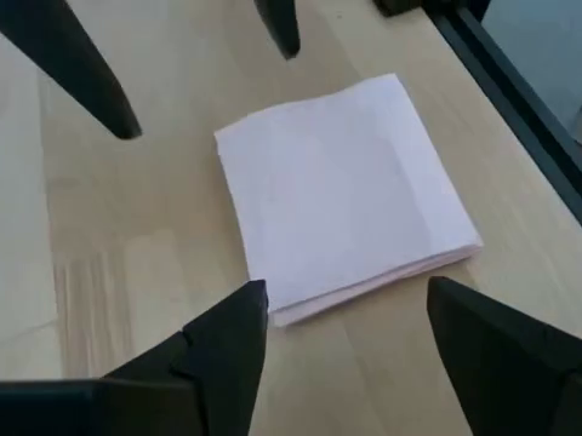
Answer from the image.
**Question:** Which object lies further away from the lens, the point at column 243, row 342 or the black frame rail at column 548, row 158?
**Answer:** The black frame rail at column 548, row 158

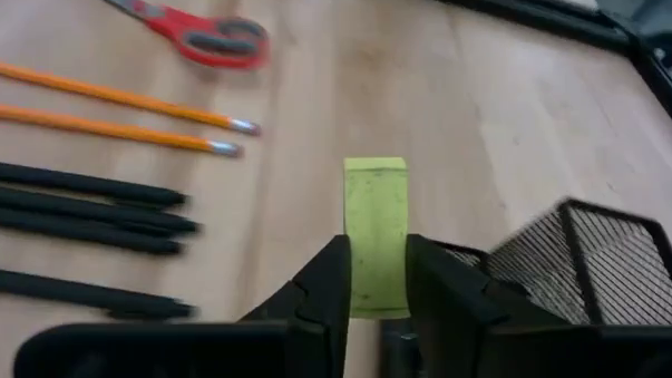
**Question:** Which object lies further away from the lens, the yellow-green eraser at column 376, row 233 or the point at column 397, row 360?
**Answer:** The point at column 397, row 360

